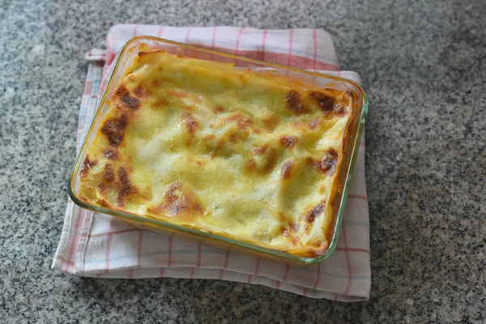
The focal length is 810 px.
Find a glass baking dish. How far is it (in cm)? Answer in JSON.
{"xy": [238, 62], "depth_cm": 79.0}
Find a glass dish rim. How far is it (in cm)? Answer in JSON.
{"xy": [201, 232], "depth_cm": 68.0}
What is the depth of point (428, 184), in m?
0.808
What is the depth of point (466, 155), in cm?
82.5
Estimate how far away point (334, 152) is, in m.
0.738
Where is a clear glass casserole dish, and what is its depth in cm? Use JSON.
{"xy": [240, 121], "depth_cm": 76.3}
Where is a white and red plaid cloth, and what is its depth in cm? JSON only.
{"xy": [190, 257], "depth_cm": 74.5}
